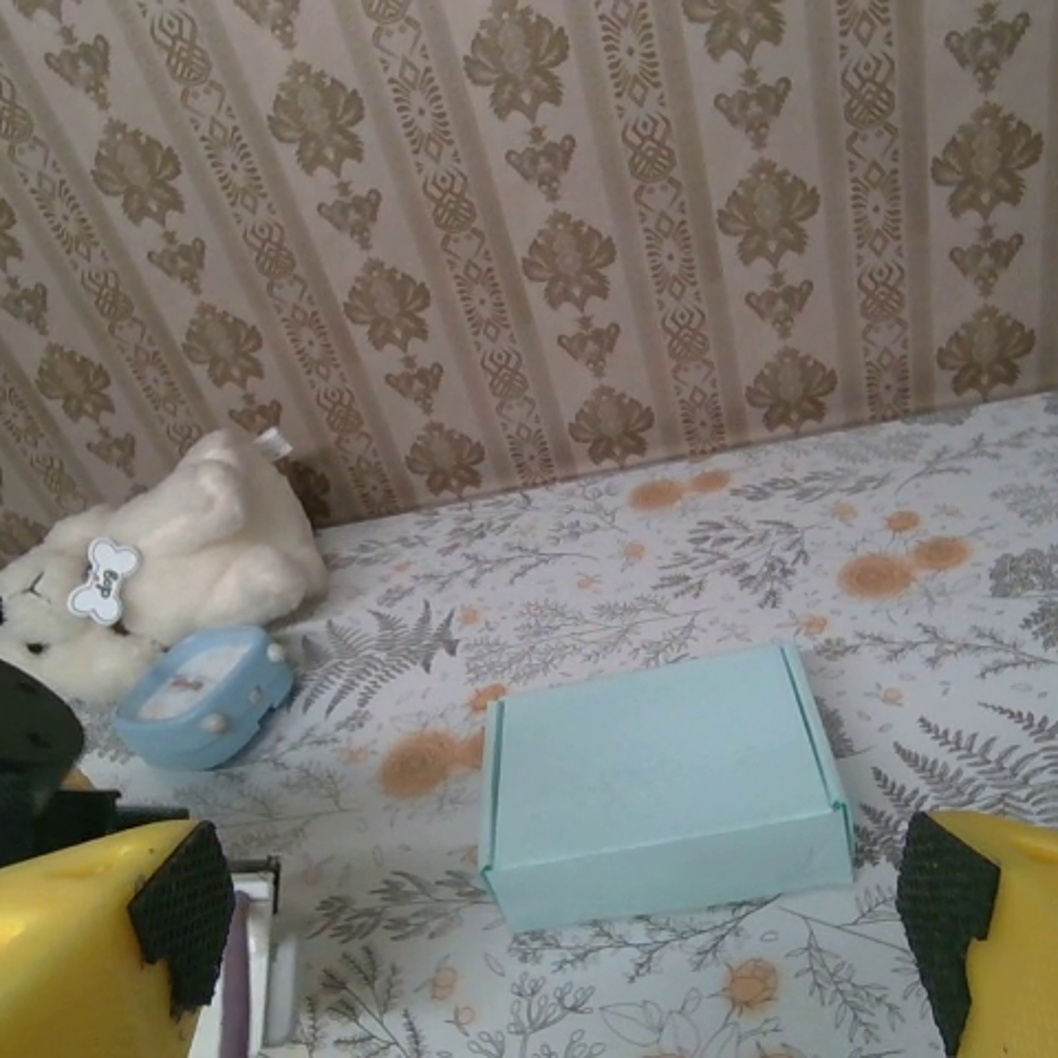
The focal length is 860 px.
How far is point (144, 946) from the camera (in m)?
0.076
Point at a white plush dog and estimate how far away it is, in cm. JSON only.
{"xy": [212, 549], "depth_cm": 57.0}
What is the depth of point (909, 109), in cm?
54.7
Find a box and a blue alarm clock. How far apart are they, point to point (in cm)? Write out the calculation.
Box: at (677, 787), depth ≈ 36.4 cm
Blue alarm clock: at (199, 706), depth ≈ 48.5 cm
Gap across the image ≈ 25.3 cm
Depth gap = 48.5 - 36.4 = 12.1 cm
Total distance = sqrt(gap across the image^2 + depth gap^2) = sqrt(25.3^2 + 12.1^2) = 28.0 cm
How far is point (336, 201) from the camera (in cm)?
60.8
